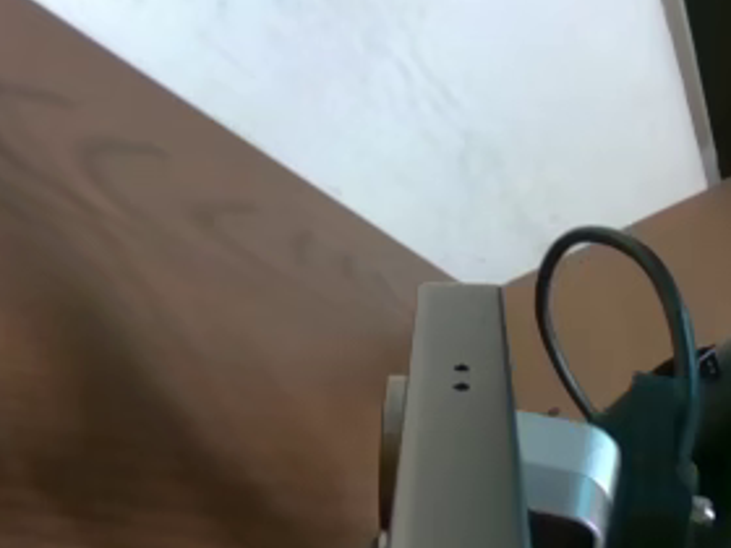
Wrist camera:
In this photo, of the spot at pixel <714, 178> and the spot at pixel <398, 95>, the one closer to the camera is the spot at pixel <398, 95>.
With the spot at pixel <66, 251> set to zero depth, the spot at pixel <434, 241> sits at 56 cm.
From the viewpoint of this photo, the spot at pixel <492, 403> is 10 cm away.
The distance between the lens and the spot at pixel <507, 97> is 79 cm.
In camera coordinates, the spot at pixel <499, 207> has a depth of 100 cm.
The direct distance between the spot at pixel <507, 97> and the spot at pixel <434, 241> works out to 27 cm.
A string stretched from the spot at pixel <492, 403> to the spot at pixel <398, 95> would measure 66 cm.
